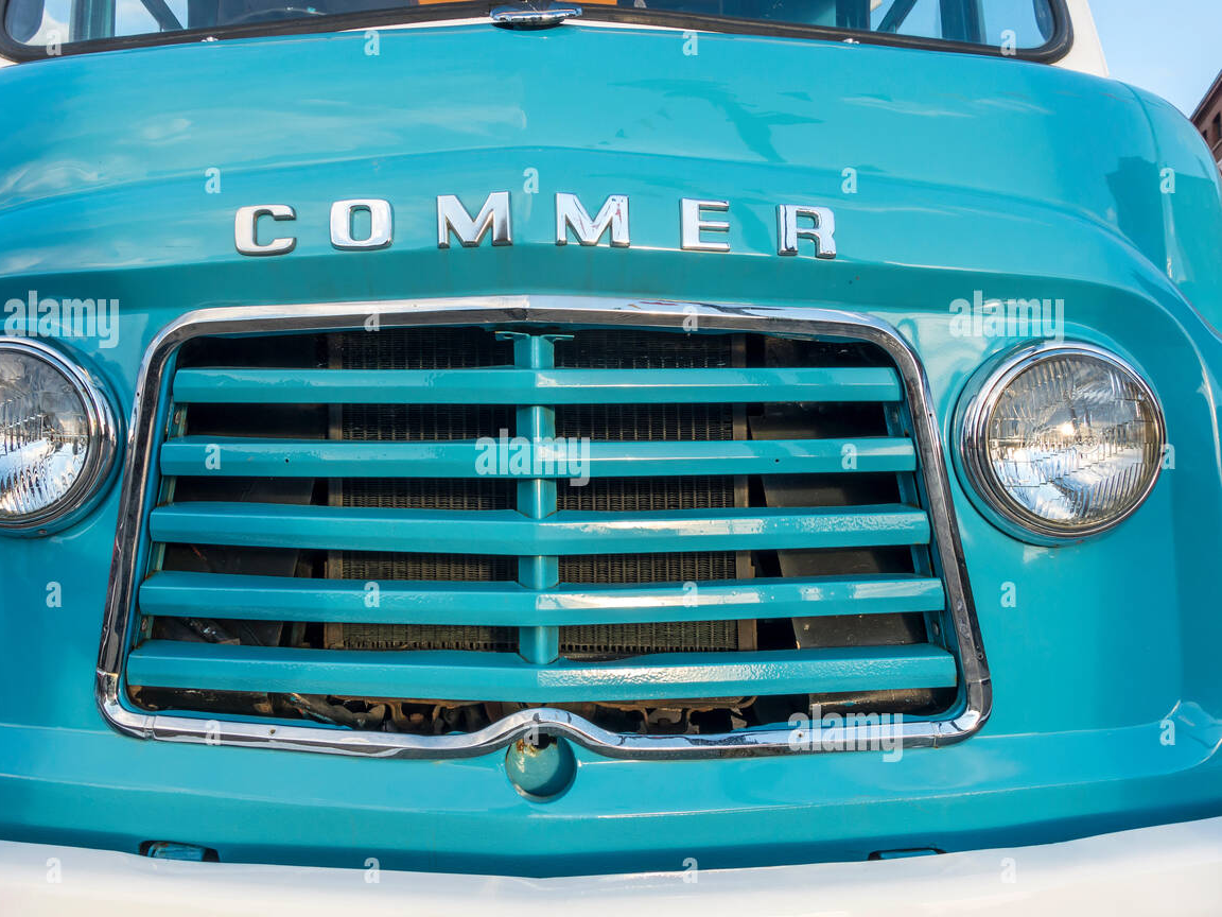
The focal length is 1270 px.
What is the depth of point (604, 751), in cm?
115.1
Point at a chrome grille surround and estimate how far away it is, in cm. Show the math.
Position in the image: (531, 716)
Endpoints: (118, 523), (952, 531)
Span in pixels = sqrt((952 - 118)**2 + (531 - 523)**2) = 834 px
Actual span ~ 77.2 cm
Depth = focal length * actual span / span in pixels = 1270 * 77.2 / 834 = 117.6 cm
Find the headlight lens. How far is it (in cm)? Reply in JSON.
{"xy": [13, 434], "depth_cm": 116.4}
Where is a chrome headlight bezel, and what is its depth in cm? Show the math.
Position in the image: (982, 465)
Endpoints: (1020, 540), (1048, 344)
Span in pixels = sqrt((1048 - 1020)**2 + (540 - 344)**2) = 198 px
Actual span ~ 18.3 cm
Depth = focal length * actual span / span in pixels = 1270 * 18.3 / 198 = 117.4 cm
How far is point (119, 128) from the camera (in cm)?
123.4
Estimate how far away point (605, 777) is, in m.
1.152
